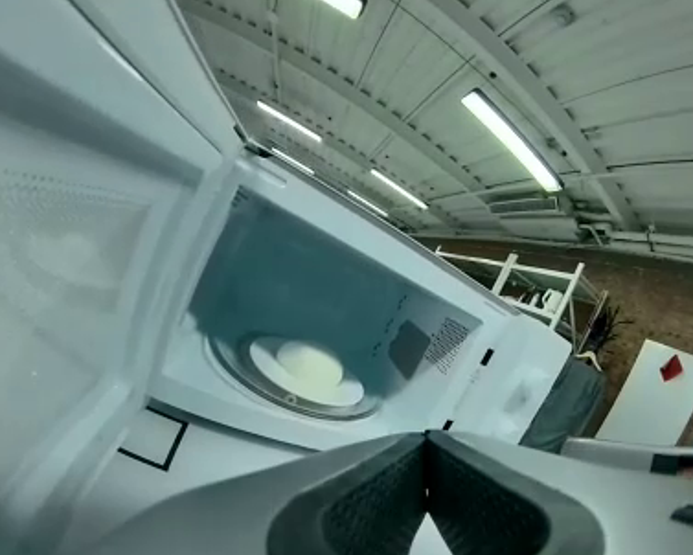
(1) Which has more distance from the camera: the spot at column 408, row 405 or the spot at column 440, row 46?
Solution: spot at column 440, row 46
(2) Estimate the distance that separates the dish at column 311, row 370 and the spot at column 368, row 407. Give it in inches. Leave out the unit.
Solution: 3.5
